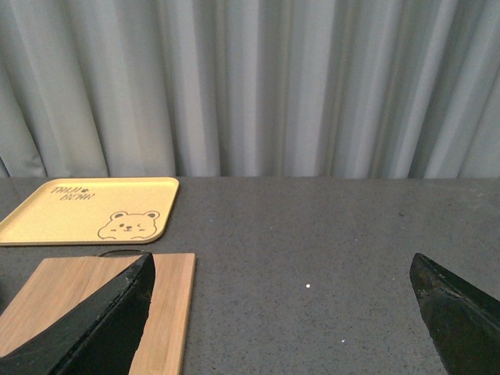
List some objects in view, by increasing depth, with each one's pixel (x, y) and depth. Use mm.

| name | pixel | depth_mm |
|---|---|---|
| wooden cutting board | [57, 285] | 443 |
| yellow bear tray | [88, 211] | 629 |
| gray curtain | [341, 88] | 703 |

